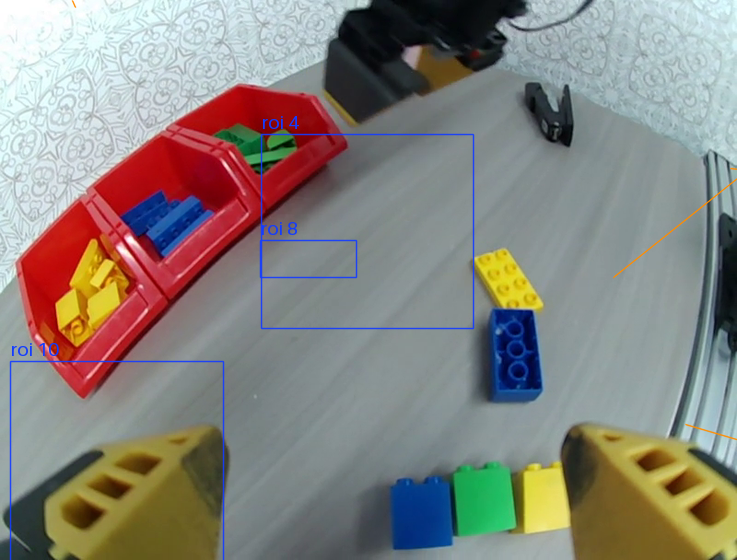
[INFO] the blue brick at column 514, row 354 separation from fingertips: 183 mm.
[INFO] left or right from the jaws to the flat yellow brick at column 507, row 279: Right.
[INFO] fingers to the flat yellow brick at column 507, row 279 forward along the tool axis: 199 mm.
